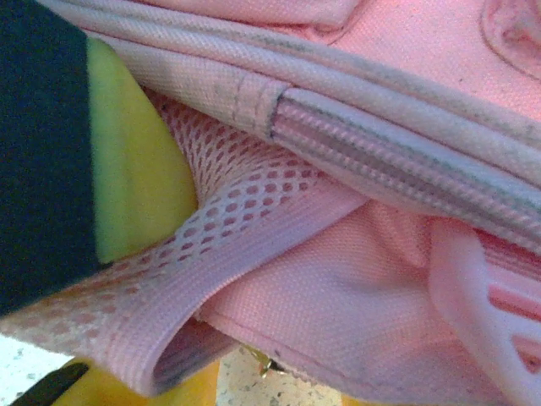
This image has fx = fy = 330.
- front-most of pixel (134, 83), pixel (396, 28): pixel (134, 83)
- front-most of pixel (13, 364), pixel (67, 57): pixel (67, 57)
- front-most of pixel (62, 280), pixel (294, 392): pixel (62, 280)
